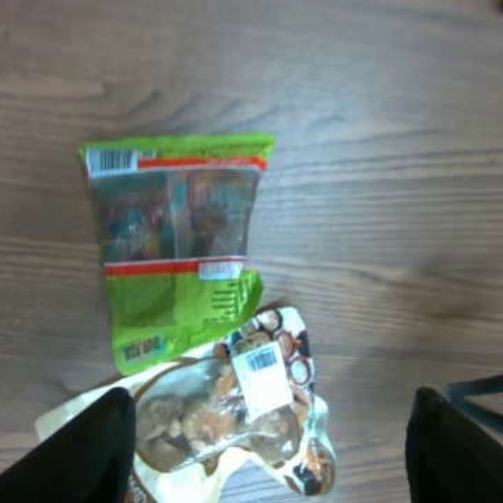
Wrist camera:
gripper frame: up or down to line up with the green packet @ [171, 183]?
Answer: Down
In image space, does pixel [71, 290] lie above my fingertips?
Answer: Yes
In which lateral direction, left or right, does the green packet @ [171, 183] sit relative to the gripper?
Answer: Left
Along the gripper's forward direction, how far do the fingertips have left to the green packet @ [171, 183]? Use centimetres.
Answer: Around 24.0 centimetres
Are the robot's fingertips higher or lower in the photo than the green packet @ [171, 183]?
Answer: Lower
